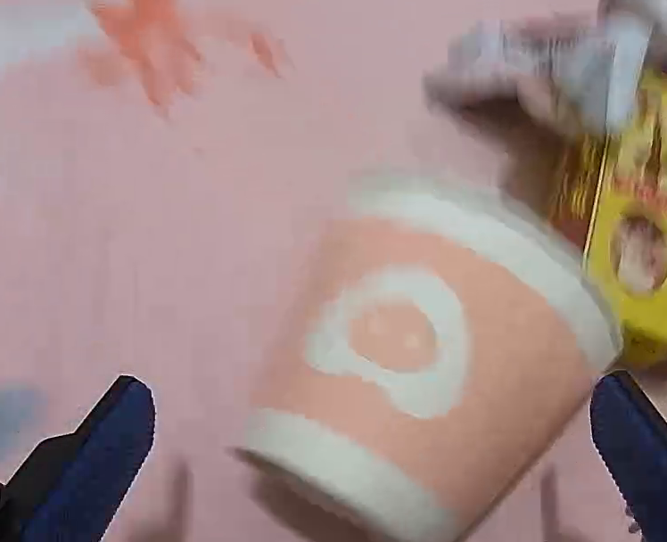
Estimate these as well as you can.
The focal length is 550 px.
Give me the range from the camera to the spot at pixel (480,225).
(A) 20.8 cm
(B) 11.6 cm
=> (B)
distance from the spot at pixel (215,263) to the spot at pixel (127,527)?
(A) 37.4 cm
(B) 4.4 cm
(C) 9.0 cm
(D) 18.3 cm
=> (C)
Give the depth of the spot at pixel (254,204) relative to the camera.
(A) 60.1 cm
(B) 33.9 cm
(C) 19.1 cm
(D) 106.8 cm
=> (C)
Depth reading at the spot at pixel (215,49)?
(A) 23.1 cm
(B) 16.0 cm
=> (A)
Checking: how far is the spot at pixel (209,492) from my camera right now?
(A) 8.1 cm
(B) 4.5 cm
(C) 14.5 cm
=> (C)
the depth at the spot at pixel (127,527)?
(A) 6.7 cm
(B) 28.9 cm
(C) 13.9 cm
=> (C)
